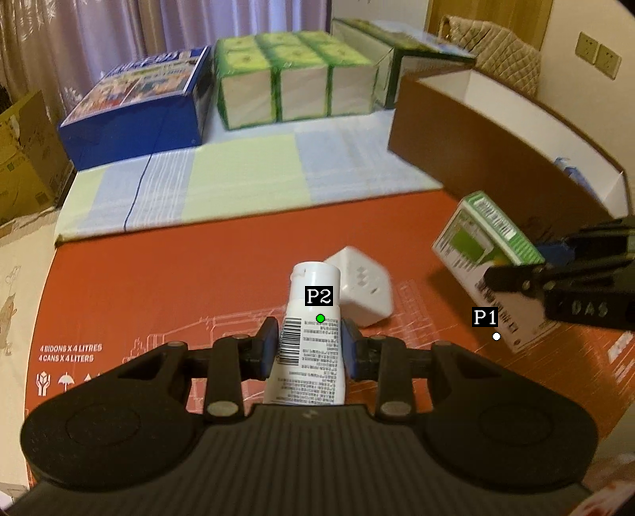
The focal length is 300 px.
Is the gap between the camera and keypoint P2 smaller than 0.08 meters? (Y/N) N
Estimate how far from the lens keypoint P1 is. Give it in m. about 0.232 meters
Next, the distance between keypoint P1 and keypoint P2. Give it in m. about 0.200 meters
